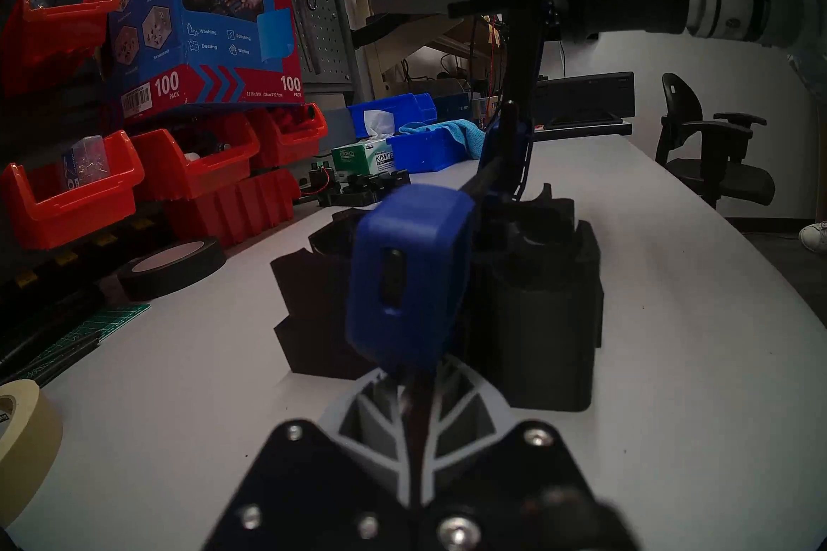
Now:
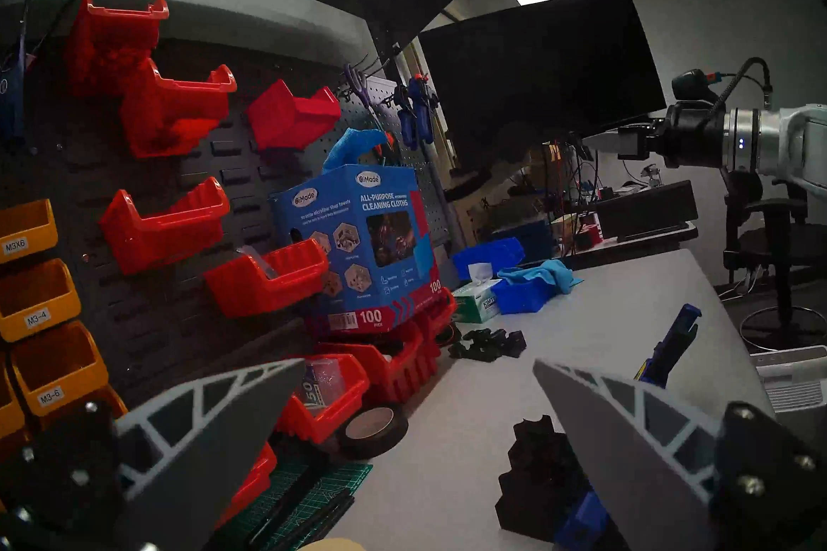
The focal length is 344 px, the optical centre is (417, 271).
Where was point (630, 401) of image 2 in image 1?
on the gripper
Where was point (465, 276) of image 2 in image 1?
[362, 130]
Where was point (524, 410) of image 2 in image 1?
hidden
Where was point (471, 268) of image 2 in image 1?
[367, 115]
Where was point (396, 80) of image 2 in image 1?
out of view
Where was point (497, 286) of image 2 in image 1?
[395, 137]
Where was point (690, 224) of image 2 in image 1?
[624, 120]
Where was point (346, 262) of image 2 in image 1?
[146, 7]
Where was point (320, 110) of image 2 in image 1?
out of view
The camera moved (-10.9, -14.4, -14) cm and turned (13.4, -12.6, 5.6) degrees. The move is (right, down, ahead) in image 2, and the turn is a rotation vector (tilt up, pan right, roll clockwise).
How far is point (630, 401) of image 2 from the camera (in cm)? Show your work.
Same point in image 1: it moves with the camera, so can't triangulate
Depth ≈ 7.5 cm
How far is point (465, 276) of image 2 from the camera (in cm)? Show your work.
Same point in image 1: (362, 130)
Lens distortion: small
With the camera's turn undone = (362, 130) rotated by (-13.4, 12.6, -5.6) degrees = (431, 220)
Disparity in y = 220 - 276 = -56 px
Pixels from centre = 220 - 271 = -51 px
Depth = (focal length * move down - pixels from centre * move ahead) / disparity = (344 * (-14.4) - (-51) * (-14)) / (-56) = (-4953.6 - 714) / (-56) = -5667.6 / (-56) = 101.2 cm
